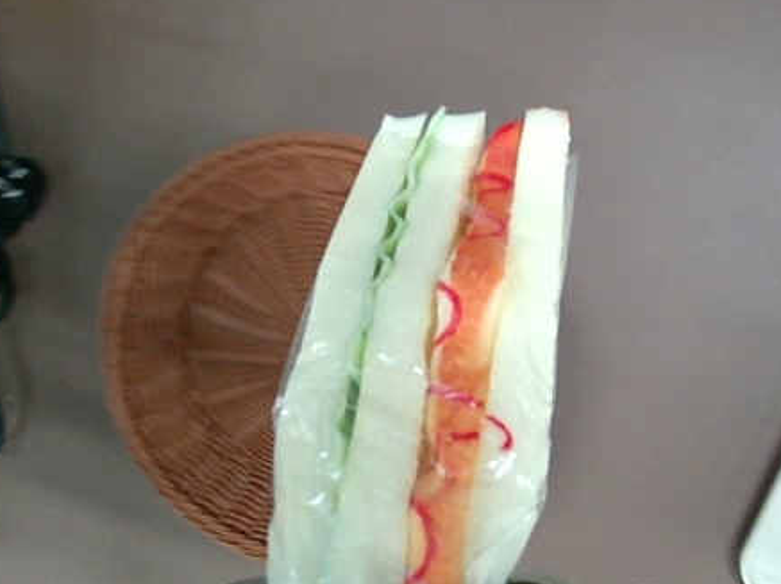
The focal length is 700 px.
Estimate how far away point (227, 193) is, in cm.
45.6
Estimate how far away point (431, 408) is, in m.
0.136
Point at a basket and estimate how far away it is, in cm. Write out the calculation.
Position in the image: (215, 263)
Endpoints: (166, 496), (255, 140)
Size in pixels = √((255 - 166)² + (496 - 140)²) = 367 px
True size ≈ 25.2 cm
Depth = focal length × true size / size in pixels = 700 × 25.2 / 367 = 48.1 cm
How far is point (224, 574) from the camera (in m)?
0.547
